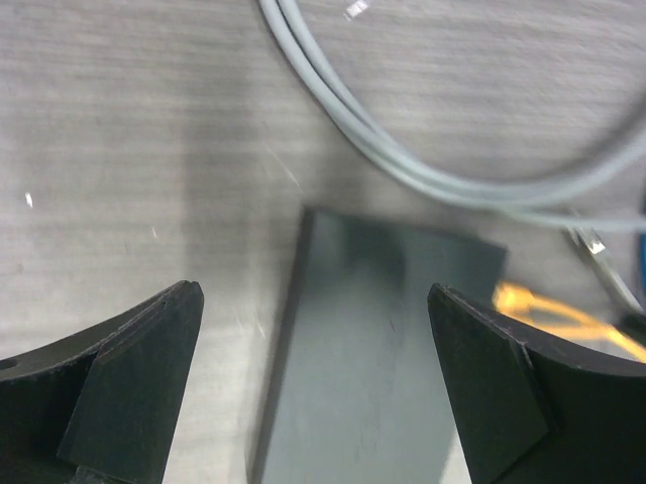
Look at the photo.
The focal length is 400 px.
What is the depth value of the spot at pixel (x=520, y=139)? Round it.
~8in.

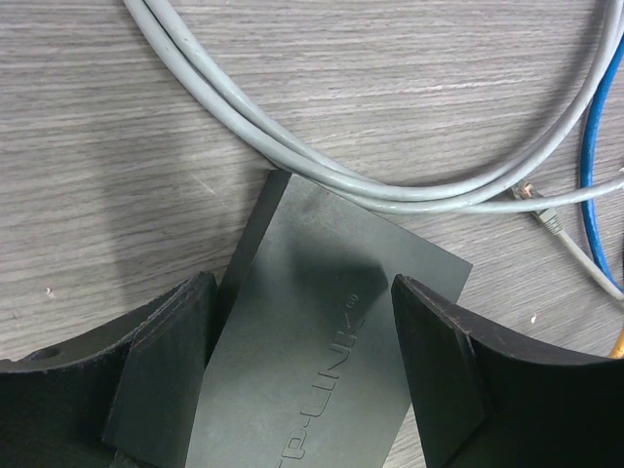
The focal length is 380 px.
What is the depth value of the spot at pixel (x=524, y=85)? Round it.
~8in.

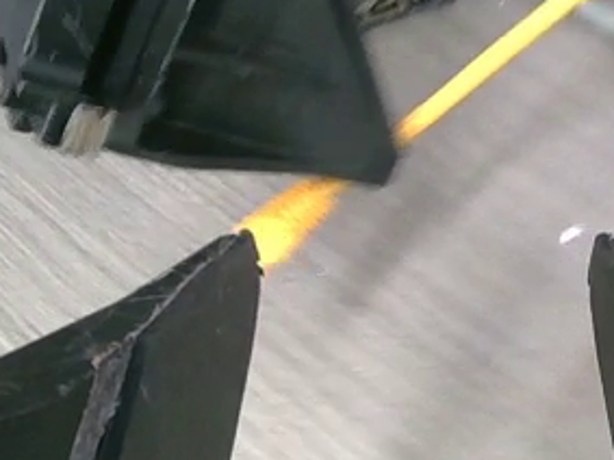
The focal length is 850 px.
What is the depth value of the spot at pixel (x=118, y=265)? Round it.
~14in.

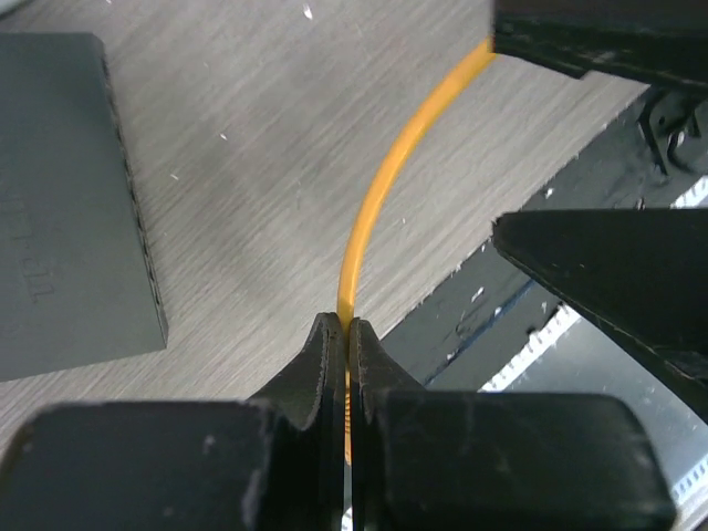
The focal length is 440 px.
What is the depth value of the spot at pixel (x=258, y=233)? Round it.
~10in.

